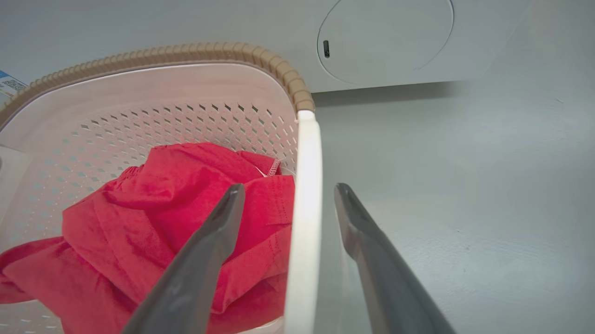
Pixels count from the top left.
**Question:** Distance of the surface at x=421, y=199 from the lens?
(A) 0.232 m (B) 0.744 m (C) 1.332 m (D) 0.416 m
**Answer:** (A)

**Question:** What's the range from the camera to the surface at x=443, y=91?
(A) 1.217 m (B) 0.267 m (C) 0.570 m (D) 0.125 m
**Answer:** (B)

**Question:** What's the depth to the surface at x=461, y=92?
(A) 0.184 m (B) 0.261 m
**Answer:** (B)

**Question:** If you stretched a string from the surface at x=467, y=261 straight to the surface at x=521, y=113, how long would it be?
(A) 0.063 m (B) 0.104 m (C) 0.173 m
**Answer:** (C)

